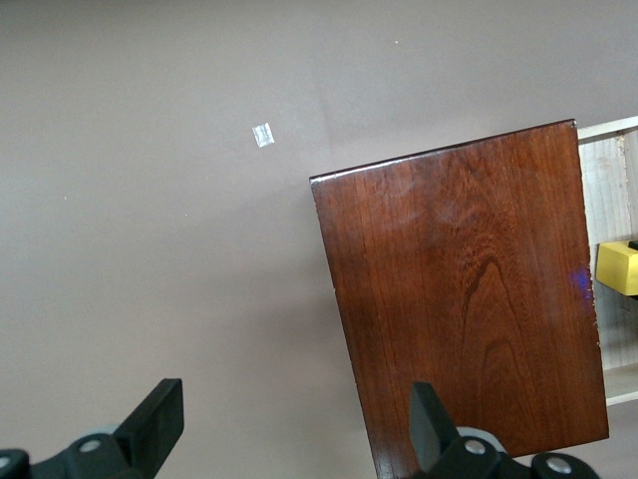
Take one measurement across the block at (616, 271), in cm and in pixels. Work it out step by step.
Physical span ≈ 6.0 cm
Edges: (616, 241), (616, 291)
Apparent span = 291 - 241 = 50 px
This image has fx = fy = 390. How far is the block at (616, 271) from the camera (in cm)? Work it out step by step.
Distance from the camera = focal length * physical span / apparent span = 390 * 6.0 / 50 = 46.8 cm
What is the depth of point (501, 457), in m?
0.103
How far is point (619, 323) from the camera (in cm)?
49.1
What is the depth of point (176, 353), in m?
0.616
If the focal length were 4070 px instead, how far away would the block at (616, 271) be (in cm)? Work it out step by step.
Distance from the camera = focal length * physical span / apparent span = 4070 * 6.0 / 50 = 488.4 cm
